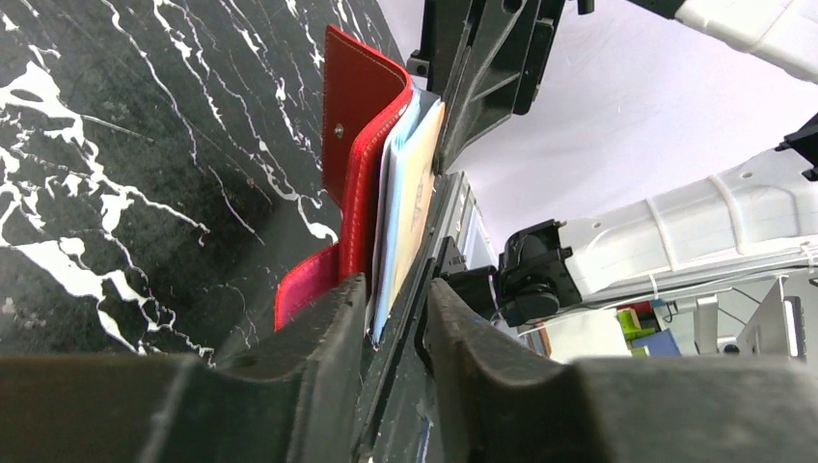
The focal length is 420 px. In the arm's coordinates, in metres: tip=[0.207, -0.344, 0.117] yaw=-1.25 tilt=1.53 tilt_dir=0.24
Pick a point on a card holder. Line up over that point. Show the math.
Card holder: pixel (368, 82)
Where the gripper would land: (375, 290)
Error right in the picture ~ -0.024 m
Error up in the picture ~ 0.089 m
Picture right, in the arm's axes = (cos(yaw), sin(yaw)) = (cos(-1.25), sin(-1.25)) = (0.315, -0.949)
Picture up, in the arm's axes = (-sin(yaw), cos(yaw)) = (0.949, 0.315)
Move = error right * picture right + error up * picture up = -0.024 * (0.315, -0.949) + 0.089 * (0.949, 0.315) = (0.077, 0.051) m
Target = tip + move = (0.207, -0.344) + (0.077, 0.051) = (0.284, -0.293) m
Distance to move = sqrt(0.077**2 + 0.051**2) = 0.092 m
Lined up already (within 0.02 m)? 0.092 >= 0.02, so no
